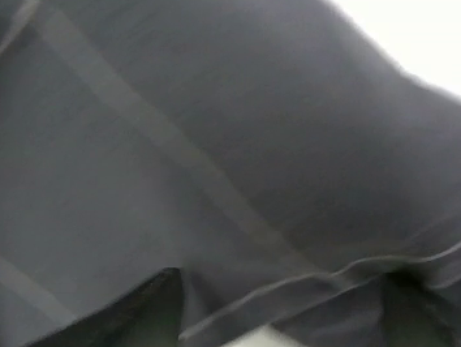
Prompt: Distance the end effector must still advance to draw even with the dark grey cloth at <116, 95>?
[a] 3.2 cm [b] 2.1 cm
Response: a

Prompt: Must the end effector translate rightward to align with the dark grey cloth at <116, 95>?
[a] No [b] Yes
Response: a

